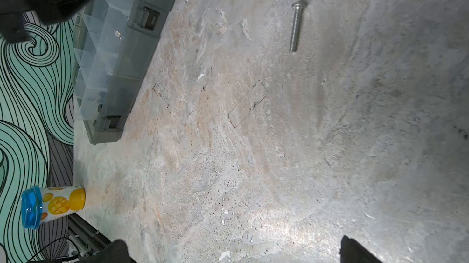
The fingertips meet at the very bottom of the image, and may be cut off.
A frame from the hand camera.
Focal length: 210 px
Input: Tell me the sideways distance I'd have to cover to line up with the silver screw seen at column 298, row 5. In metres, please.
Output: 0.059 m to the right, roughly.
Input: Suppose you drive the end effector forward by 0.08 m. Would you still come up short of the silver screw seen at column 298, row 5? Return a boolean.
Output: True
